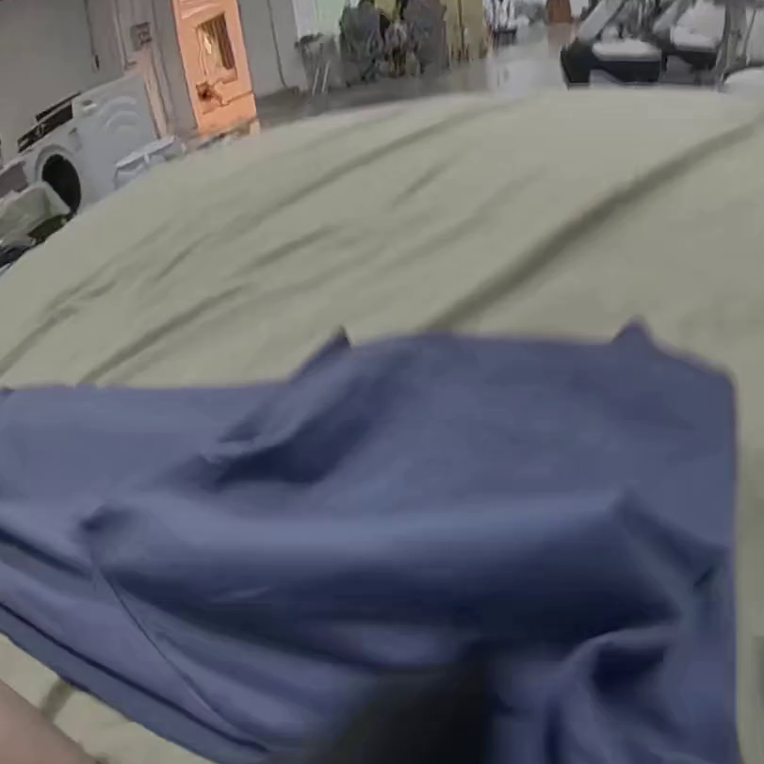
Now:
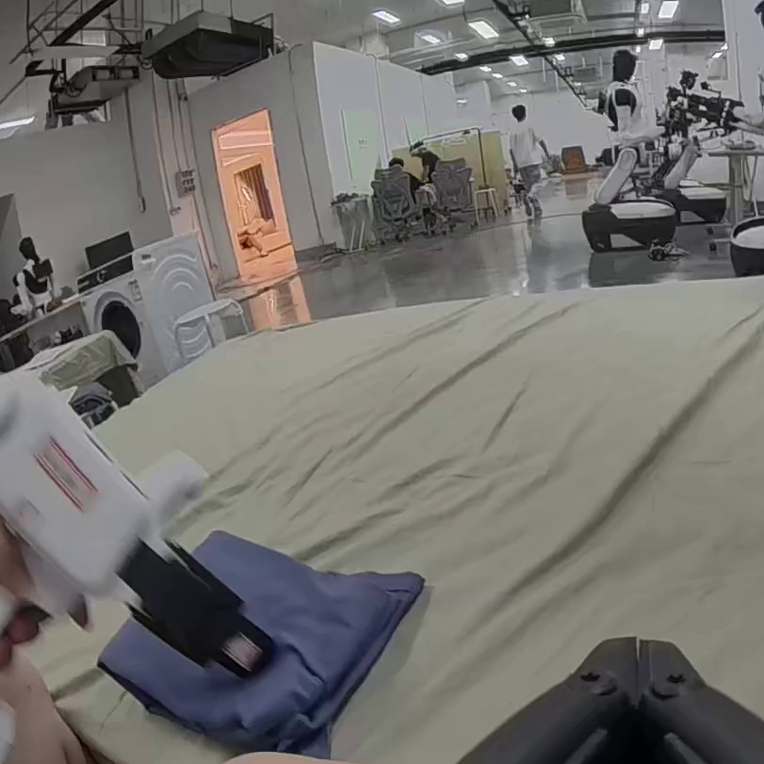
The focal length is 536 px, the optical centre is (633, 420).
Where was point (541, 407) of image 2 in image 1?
[469, 172]
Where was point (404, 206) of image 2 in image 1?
[372, 45]
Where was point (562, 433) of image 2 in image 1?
[489, 194]
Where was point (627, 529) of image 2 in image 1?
[555, 290]
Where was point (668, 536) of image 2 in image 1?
[615, 300]
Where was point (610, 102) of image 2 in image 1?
out of view
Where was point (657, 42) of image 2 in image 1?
out of view
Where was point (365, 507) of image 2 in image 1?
[221, 283]
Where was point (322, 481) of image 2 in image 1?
[187, 265]
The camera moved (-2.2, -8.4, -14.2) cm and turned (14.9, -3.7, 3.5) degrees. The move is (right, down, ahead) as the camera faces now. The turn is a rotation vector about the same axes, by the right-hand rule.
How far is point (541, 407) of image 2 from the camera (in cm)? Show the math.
In image 1: (469, 172)
Lens distortion: too large to triangulate
Estimated depth: about 66.1 cm
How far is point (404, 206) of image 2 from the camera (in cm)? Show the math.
In image 1: (372, 45)
Lens distortion: too large to triangulate
Estimated depth: about 651.3 cm
